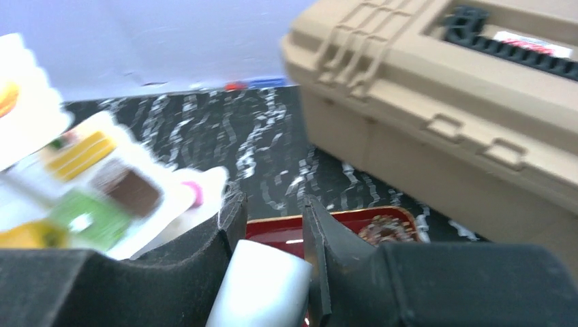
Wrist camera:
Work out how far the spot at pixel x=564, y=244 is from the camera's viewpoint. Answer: 0.282 metres
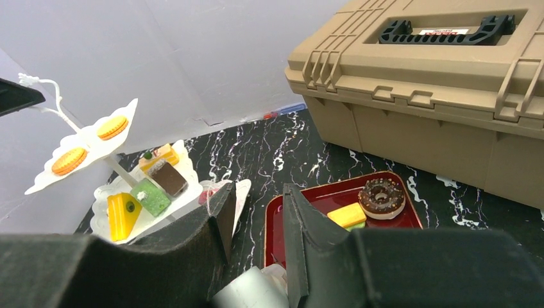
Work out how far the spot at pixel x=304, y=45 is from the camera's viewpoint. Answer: 0.472 metres
